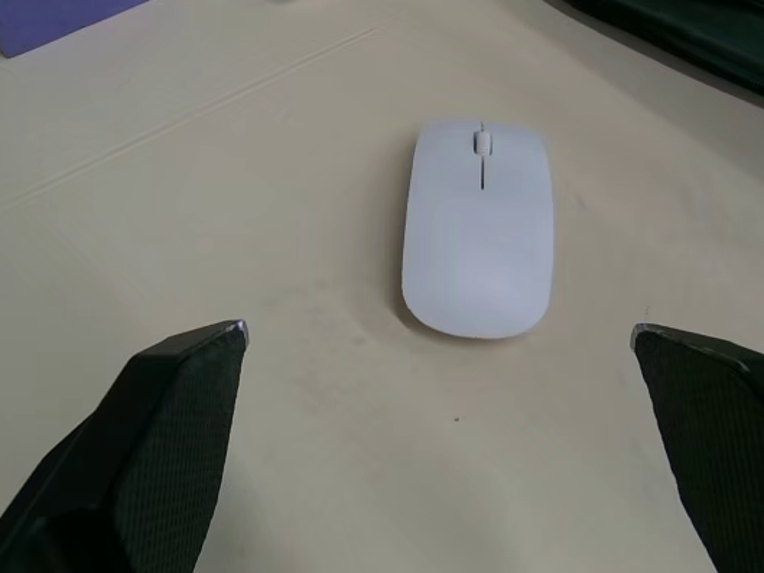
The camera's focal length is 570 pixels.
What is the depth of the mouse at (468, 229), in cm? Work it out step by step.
Actual span: about 5.8 cm
Opposite edges: (405, 227), (553, 233)
Apparent span = sqrt((553 - 405)^2 + (233 - 227)^2) = 148 px
Distance = focal length * actual span / apparent span = 570 * 5.8 / 148 = 22.3 cm
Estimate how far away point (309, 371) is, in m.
0.202
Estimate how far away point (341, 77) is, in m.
0.303
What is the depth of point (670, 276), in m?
0.227
